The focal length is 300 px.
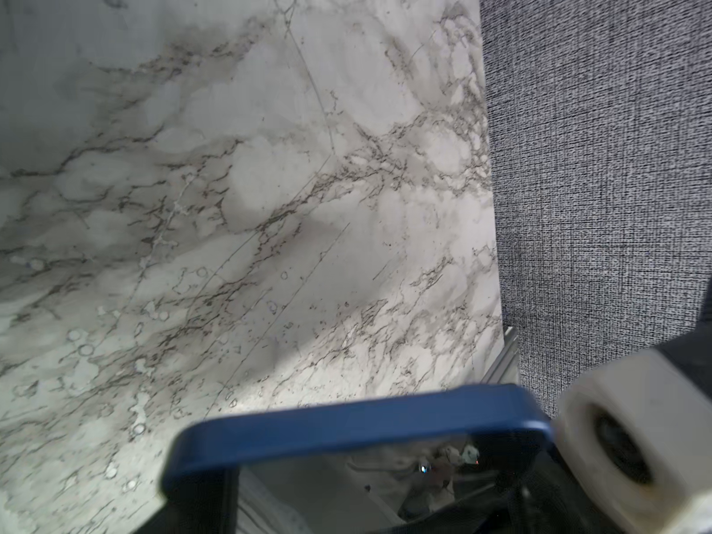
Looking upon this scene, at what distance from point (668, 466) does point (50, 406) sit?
0.22m

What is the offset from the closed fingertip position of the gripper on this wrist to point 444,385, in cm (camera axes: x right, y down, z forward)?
(11.3, 9.5, 29.5)

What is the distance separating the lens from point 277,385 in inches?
8.60

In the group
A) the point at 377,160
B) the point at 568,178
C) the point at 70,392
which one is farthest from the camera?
the point at 568,178

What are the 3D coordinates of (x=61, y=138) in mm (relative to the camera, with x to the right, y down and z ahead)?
(-128, -52, 142)

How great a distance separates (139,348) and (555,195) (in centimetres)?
56.6

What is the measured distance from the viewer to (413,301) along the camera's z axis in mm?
332

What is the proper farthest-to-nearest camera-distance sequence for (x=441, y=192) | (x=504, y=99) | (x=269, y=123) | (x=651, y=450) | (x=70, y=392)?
(x=504, y=99) → (x=441, y=192) → (x=269, y=123) → (x=70, y=392) → (x=651, y=450)

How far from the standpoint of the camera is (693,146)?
354 millimetres

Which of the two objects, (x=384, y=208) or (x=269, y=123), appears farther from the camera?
(x=384, y=208)

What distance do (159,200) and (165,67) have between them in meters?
0.07

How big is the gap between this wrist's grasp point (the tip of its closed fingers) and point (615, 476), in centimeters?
6.7

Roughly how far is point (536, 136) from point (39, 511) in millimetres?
625

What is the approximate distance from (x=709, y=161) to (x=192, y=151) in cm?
57.0

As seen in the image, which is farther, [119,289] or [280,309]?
[280,309]

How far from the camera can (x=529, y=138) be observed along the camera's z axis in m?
0.48

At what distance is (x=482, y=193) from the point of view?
1.473ft

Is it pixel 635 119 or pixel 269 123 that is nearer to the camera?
pixel 269 123

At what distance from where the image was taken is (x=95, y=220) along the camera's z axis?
15.0 cm

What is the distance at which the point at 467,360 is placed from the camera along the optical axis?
1.430 feet

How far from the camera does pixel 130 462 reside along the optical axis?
6.35 inches

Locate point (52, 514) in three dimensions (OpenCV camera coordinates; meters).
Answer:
(-0.136, 0.104, 0.143)

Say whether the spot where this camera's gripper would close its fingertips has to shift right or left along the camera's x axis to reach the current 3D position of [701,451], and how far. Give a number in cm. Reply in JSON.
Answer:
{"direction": "right", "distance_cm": 6.7}

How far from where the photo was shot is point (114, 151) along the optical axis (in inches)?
6.07

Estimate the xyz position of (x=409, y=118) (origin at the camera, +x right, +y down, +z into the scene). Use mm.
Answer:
(58, -147, 317)

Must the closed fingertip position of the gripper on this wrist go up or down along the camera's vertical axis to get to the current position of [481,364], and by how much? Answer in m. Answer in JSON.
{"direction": "down", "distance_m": 0.096}

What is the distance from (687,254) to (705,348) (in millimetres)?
496
